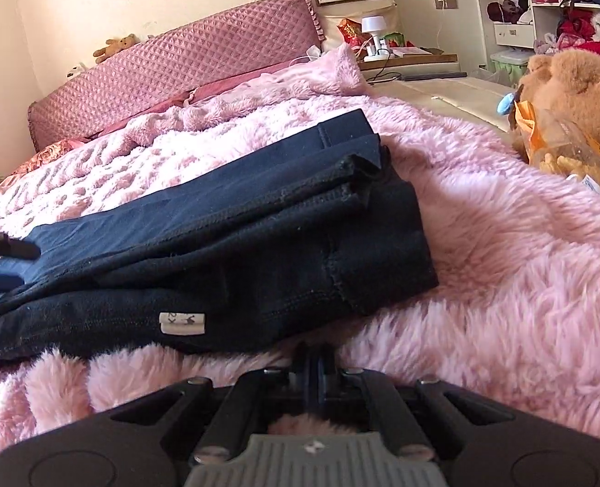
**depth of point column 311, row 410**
About 9.0 cm from the camera.

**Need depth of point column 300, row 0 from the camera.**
The depth is 160.1 cm.

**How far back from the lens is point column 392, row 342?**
11.8 cm from the camera.

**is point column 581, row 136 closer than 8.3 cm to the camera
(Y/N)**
N

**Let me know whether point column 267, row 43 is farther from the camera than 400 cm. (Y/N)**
N

